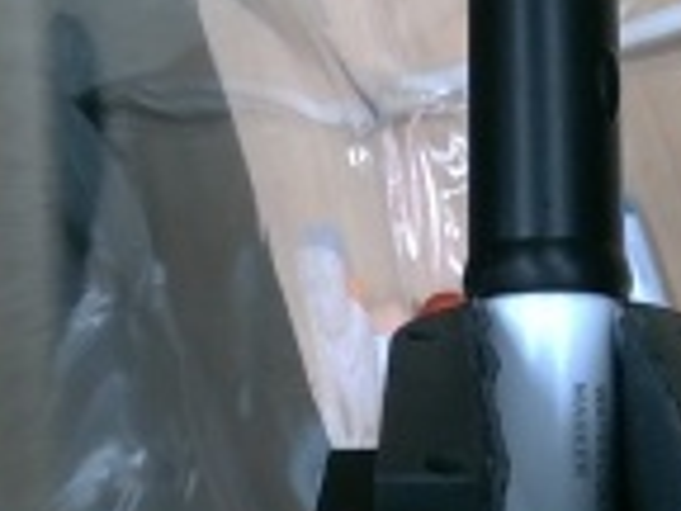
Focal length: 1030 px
> Distance of the black cap @ column 546, row 106 from the lens (millimeters)? Just the number.
95
> Which has more distance from the camera: the point at column 328, row 333 or the point at column 598, row 300?
point at column 328, row 333
> Is it the point at column 546, row 120 or the point at column 309, row 286 that's closer to the camera?
point at column 546, row 120
> At what distance from the camera does the point at column 347, row 295 appear (millimeters)? Just the number.
278
> Please tell me the depth of the point at column 328, row 87 as seen from the camera. In millimeters, please. Just the number.
291
> Estimate how far from the lens the point at column 640, row 59 is. In millimeters, please. Just the number.
263
